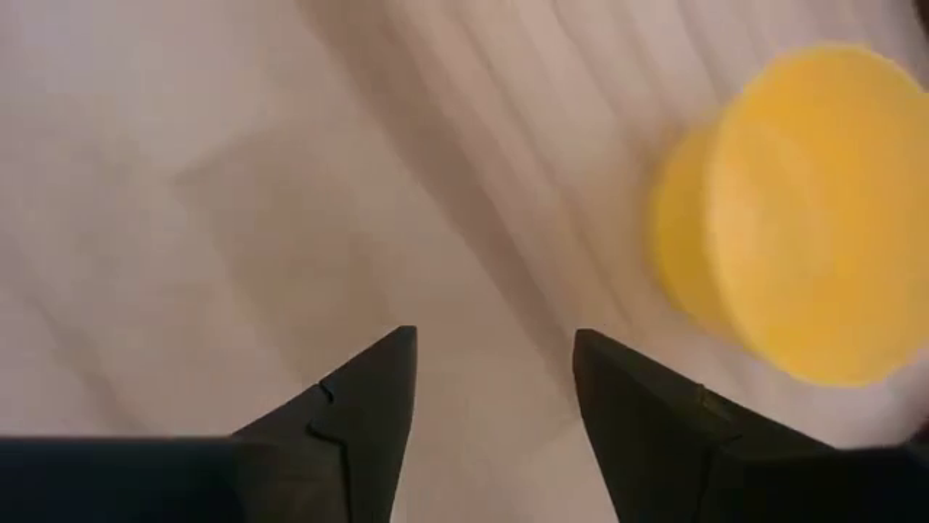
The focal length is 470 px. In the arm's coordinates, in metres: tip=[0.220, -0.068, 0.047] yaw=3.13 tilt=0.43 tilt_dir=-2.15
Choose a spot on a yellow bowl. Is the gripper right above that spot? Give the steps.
Yellow bowl: pixel (812, 231)
Where the gripper would land: (445, 315)
Error right in the image ≈ 0.176 m
Error up in the image ≈ 0.035 m
Image right, in the arm's axes = (cos(yaw), sin(yaw)) = (cos(3.13), sin(3.13)) = (-1.000, 0.012)
Image up, in the arm's axes = (-sin(yaw), cos(yaw)) = (-0.012, -1.000)
Move = error right · image right + error up · image up = 0.176 · (-1.000, 0.012) + 0.035 · (-0.012, -1.000) = (-0.176, -0.033) m
Target = tip + move = (0.220, -0.068) + (-0.176, -0.033) = (0.044, -0.101) m
Distance to move = √((-0.176)² + (-0.033)²) = 0.179 m
Lined up (within 0.02 m)? 0.179 ≥ 0.02, so no
